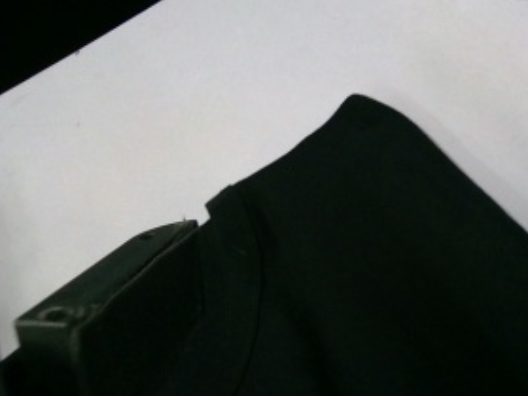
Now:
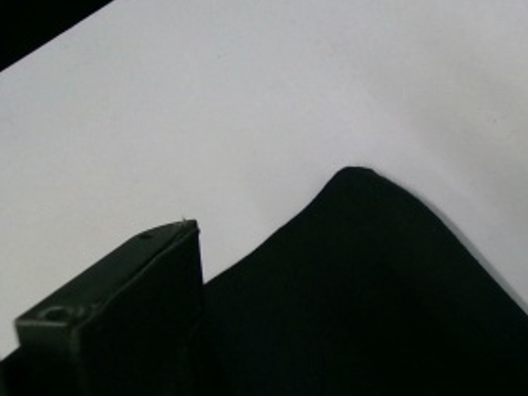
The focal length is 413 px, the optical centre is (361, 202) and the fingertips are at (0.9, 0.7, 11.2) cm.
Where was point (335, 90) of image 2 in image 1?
[347, 49]
